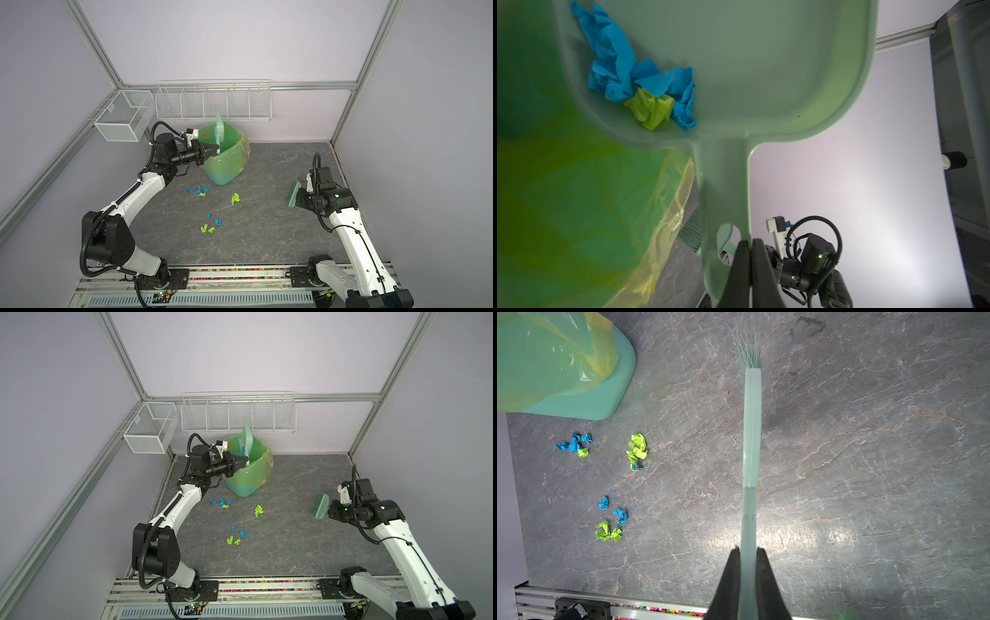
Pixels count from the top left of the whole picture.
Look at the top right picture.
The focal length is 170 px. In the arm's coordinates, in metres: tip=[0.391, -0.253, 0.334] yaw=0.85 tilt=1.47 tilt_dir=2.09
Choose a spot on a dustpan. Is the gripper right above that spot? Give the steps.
Dustpan: at (763, 66)
Going straight down, the gripper lands at: (664, 260)
Gap right in the picture: about -0.056 m (as if seen from straight overhead; perspective puts the point's pixel right of the landing spot)
Gap up in the picture: about 0.074 m
Picture right, in the arm's axes = (cos(yaw), sin(yaw)) = (cos(0.85), sin(0.85)) = (0.660, 0.751)
Picture up, in the arm's axes = (-sin(yaw), cos(yaw)) = (-0.751, 0.660)
Move = gap right * picture right + gap up * picture up = -0.056 * (0.660, 0.751) + 0.074 * (-0.751, 0.660) = (-0.093, 0.007) m
Target = tip + move = (0.391, -0.253) + (-0.093, 0.007) = (0.298, -0.246) m
Distance to move = sqrt((-0.093)^2 + 0.007^2) = 0.093 m
Lined up (within 0.02 m)? 0.093 >= 0.02, so no
